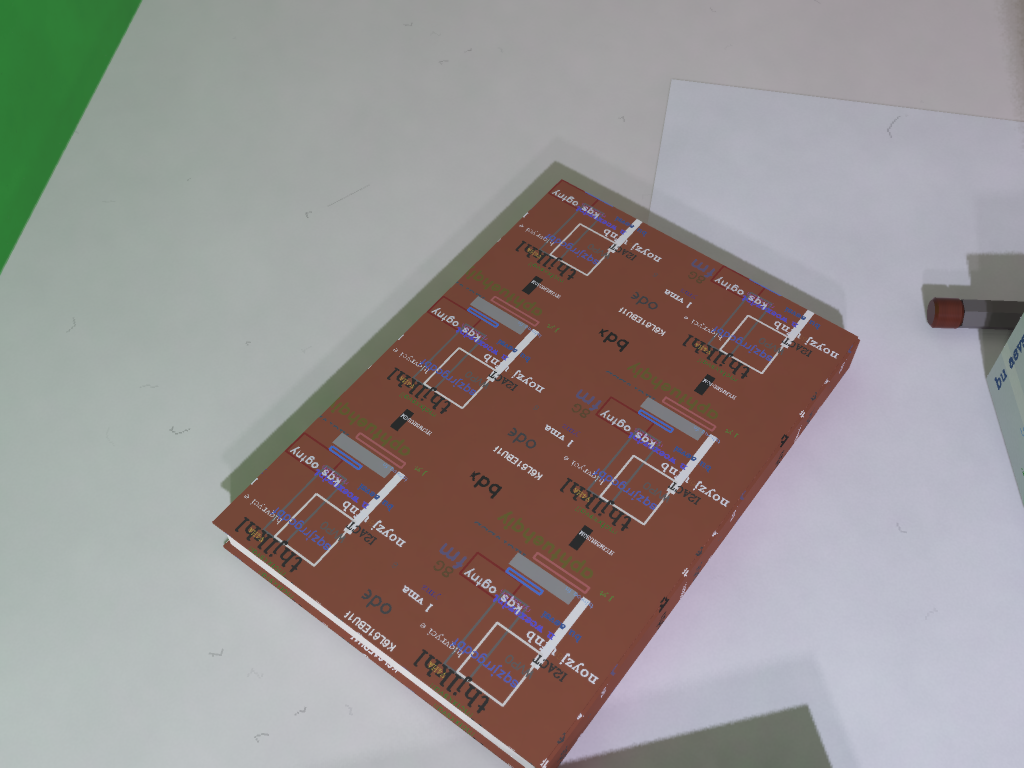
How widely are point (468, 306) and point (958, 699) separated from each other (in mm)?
193

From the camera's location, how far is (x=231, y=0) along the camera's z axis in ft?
1.69

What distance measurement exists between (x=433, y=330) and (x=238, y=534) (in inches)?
3.68

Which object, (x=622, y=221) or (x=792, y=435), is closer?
(x=792, y=435)

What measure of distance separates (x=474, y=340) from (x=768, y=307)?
0.327ft

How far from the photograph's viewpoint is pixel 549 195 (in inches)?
16.65

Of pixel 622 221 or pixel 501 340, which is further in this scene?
pixel 622 221

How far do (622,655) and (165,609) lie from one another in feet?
0.45

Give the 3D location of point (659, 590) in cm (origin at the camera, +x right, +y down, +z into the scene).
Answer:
(4.2, 5.9, 33.3)

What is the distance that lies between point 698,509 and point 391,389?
0.342 ft

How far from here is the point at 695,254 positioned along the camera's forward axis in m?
0.41

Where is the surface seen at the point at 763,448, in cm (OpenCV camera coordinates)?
(7.8, 2.0, 36.1)

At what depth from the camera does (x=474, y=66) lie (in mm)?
490

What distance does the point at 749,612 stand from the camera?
34.7 cm

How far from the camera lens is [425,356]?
381 mm

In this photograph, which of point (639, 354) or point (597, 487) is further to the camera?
point (639, 354)

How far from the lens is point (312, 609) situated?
0.35m

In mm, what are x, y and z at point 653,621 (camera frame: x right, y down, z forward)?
(40, 67, 329)

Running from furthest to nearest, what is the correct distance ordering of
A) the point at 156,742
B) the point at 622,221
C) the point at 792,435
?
the point at 622,221 > the point at 792,435 > the point at 156,742

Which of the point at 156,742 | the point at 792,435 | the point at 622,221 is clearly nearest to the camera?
the point at 156,742

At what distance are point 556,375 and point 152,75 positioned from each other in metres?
0.23

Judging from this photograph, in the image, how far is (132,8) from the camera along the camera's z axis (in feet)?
2.08

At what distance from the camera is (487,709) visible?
0.31m
